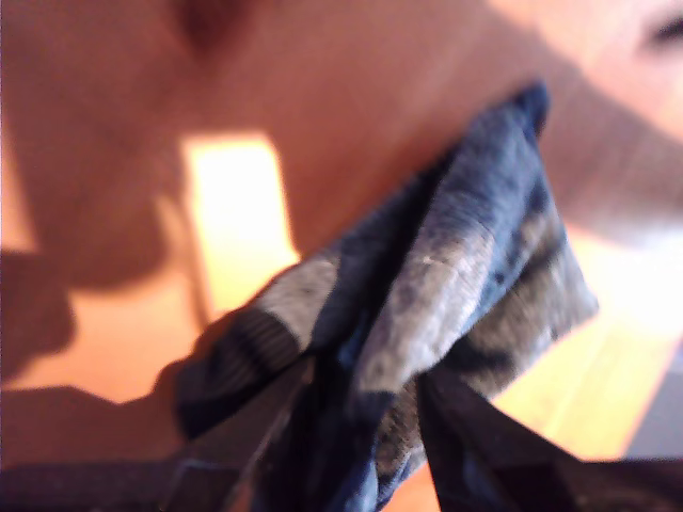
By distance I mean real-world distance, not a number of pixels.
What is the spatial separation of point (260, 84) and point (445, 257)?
0.230ft

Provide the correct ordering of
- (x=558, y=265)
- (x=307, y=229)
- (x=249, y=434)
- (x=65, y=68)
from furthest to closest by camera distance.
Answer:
(x=558, y=265) > (x=307, y=229) > (x=65, y=68) > (x=249, y=434)

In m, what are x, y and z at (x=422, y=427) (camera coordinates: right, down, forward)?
(0.017, 0.041, 0.122)

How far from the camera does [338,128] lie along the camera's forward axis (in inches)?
5.77

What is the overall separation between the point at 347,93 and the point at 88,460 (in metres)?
0.124

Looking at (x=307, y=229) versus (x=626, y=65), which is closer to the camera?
(x=307, y=229)

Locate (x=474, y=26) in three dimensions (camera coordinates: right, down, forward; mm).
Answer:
(41, -82, 165)

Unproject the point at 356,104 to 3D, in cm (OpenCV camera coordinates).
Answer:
(0.1, -5.0, 14.8)

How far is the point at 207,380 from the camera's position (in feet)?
0.432

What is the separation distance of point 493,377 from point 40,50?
0.513 feet

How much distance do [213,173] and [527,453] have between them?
10.1 centimetres

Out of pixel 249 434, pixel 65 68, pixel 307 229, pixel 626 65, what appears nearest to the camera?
pixel 249 434

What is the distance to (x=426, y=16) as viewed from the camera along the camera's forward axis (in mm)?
156

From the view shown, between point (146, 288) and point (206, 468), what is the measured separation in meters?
0.074

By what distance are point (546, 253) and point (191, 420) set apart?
0.125m

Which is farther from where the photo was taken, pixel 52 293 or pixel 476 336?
pixel 476 336

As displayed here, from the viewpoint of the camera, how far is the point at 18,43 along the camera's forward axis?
0.110 m

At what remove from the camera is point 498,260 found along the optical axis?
0.147m

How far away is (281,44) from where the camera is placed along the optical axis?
0.136m

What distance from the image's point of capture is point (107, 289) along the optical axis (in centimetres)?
12.3

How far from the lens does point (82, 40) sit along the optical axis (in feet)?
0.378

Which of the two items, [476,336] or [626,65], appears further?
[626,65]

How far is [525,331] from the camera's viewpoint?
0.164 m
